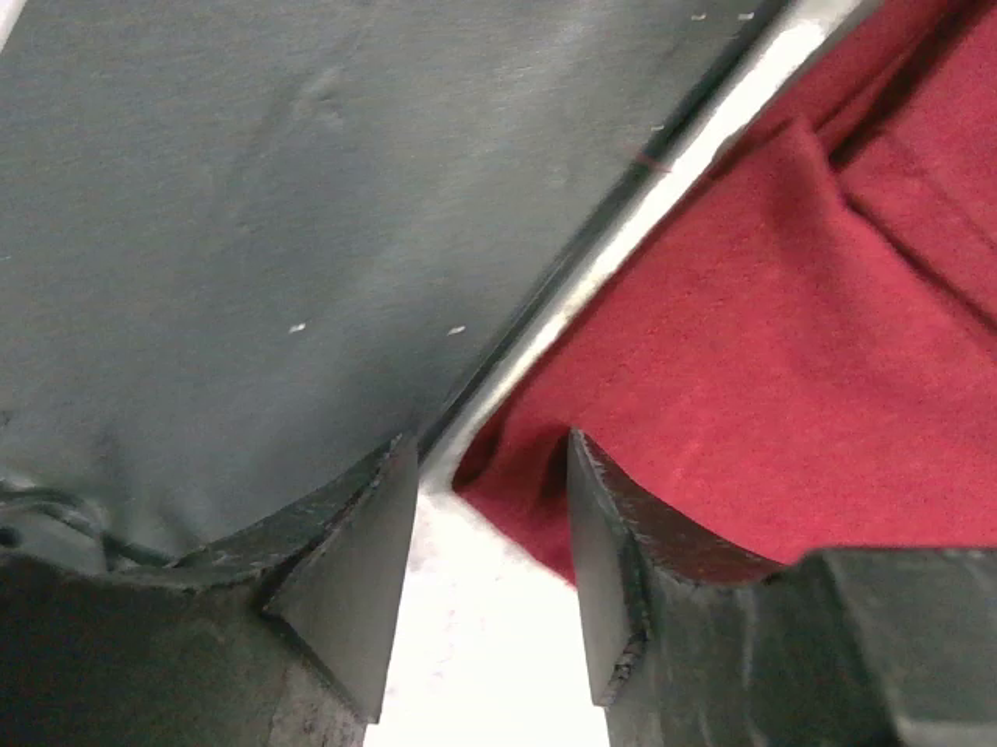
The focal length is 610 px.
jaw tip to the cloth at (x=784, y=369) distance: 7.5 centimetres
